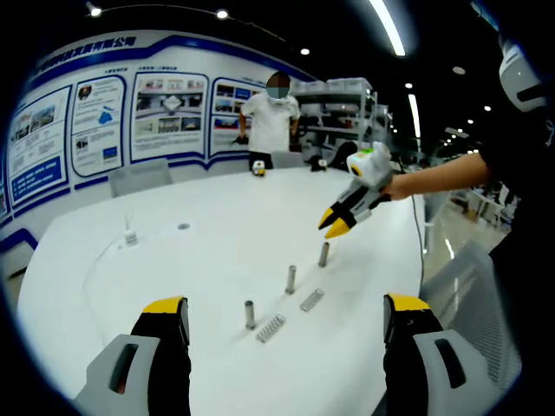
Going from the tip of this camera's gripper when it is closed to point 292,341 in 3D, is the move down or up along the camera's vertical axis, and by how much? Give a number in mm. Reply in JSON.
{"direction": "down", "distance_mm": 126}

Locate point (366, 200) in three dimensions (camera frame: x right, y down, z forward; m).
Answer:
(0.153, -0.021, 0.313)

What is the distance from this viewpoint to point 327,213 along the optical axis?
36.0 centimetres

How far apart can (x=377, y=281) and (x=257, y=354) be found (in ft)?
0.92

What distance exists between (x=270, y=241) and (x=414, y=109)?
5.21 meters

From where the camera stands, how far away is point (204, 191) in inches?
32.65

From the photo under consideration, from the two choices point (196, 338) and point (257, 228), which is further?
point (257, 228)

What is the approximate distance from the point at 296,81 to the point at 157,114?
251.7 centimetres

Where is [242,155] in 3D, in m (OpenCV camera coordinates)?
(-0.600, -0.839, 2.598)

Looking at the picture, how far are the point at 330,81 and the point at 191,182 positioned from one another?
2483 mm

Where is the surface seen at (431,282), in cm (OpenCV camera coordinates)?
(32.8, 15.5, 28.5)

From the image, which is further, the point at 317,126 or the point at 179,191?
the point at 317,126

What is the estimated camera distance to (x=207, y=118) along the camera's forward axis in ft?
6.47

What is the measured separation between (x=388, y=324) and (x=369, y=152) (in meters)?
0.29

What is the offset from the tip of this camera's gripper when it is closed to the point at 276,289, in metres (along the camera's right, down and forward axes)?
(-0.015, 0.082, 0.198)

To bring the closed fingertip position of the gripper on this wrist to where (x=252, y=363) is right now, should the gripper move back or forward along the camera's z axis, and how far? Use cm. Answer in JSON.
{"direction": "forward", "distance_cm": 6.0}

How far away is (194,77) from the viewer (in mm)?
1590

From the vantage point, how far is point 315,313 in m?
0.27

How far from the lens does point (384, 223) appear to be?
2.043 feet

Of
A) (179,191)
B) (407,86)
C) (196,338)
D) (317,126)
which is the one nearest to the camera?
(196,338)

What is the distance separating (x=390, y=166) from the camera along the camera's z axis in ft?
0.94

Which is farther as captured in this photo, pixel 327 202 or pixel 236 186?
pixel 236 186

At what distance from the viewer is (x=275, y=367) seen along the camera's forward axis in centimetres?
17.4

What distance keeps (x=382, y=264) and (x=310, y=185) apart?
724 mm

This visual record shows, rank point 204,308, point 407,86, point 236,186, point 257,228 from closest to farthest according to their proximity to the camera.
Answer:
point 204,308, point 257,228, point 236,186, point 407,86

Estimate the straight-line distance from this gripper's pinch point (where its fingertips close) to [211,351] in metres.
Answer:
0.18

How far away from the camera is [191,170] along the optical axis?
207.6 cm
